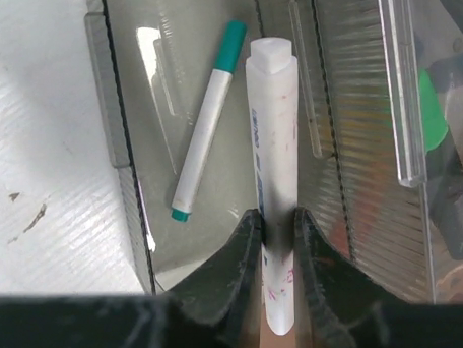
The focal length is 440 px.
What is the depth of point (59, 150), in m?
0.238
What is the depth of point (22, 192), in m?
0.233
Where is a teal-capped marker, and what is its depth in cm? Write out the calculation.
Pixel: (236, 29)
Endpoints: (177, 220), (238, 22)
Size in the image = sqrt((238 - 177)^2 + (220 - 22)^2) = 207 px
Real size ≈ 12.4 cm
Distance from the camera = focal length * real size / size in the image = 440 * 12.4 / 207 = 26.4 cm
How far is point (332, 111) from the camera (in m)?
0.184
